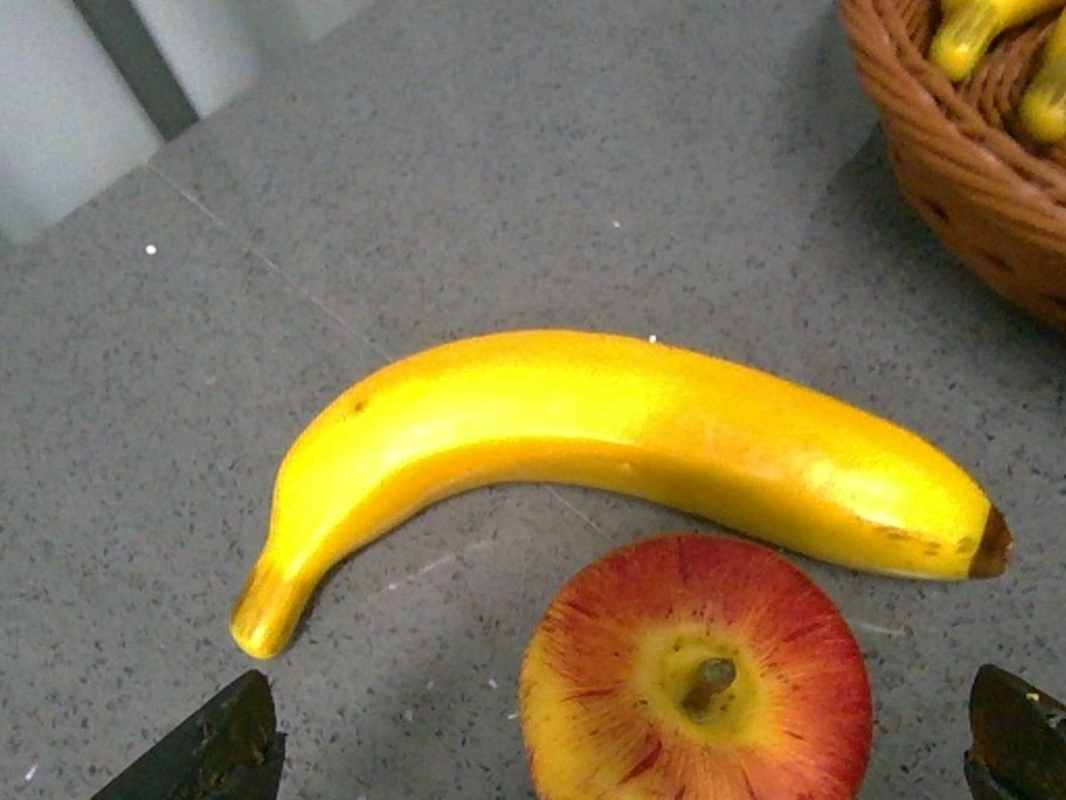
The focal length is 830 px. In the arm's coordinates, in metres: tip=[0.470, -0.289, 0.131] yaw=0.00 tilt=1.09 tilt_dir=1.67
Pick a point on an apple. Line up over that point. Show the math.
Apple: pixel (700, 703)
Where the gripper would land: (626, 773)
Gap right in the picture ≈ 0.014 m
Gap up in the picture ≈ 0.014 m
Picture right, in the arm's axes = (cos(yaw), sin(yaw)) = (cos(0.00), sin(0.00)) = (1.000, 0.000)
Picture up, in the arm's axes = (-sin(yaw), cos(yaw)) = (0.000, 1.000)
Move = gap right * picture right + gap up * picture up = 0.014 * (1.000, 0.000) + 0.014 * (0.000, 1.000) = (0.014, 0.014) m
Target = tip + move = (0.470, -0.289) + (0.014, 0.014) = (0.484, -0.275) m
Distance to move = sqrt(0.014^2 + 0.014^2) = 0.01980 m
Lined up to begin with (within 0.02 m)? 0.01980 < 0.02, so yes
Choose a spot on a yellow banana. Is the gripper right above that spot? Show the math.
Yellow banana: pixel (958, 57)
Where the gripper would land: (626, 773)
Gap right in the picture ≈ 0.109 m
Gap up in the picture ≈ 0.207 m
Picture right, in the arm's axes = (cos(yaw), sin(yaw)) = (cos(0.00), sin(0.00)) = (1.000, 0.000)
Picture up, in the arm's axes = (-sin(yaw), cos(yaw)) = (0.000, 1.000)
Move = gap right * picture right + gap up * picture up = 0.109 * (1.000, 0.000) + 0.207 * (0.000, 1.000) = (0.109, 0.207) m
Target = tip + move = (0.470, -0.289) + (0.109, 0.207) = (0.579, -0.082) m
Distance to move = sqrt(0.109^2 + 0.207^2) = 0.234 m
Lined up (within 0.02 m)? 0.234 >= 0.02, so no
